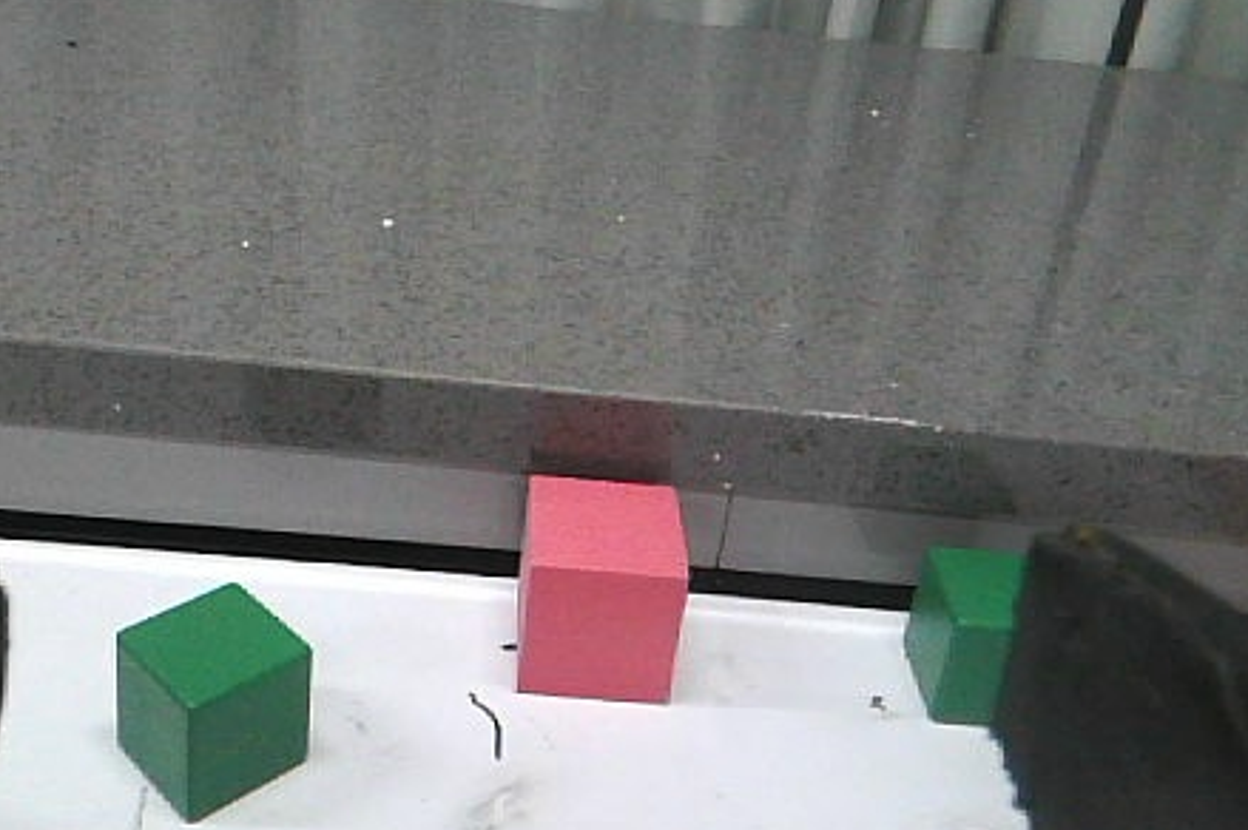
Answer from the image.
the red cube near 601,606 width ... 0.060 m.
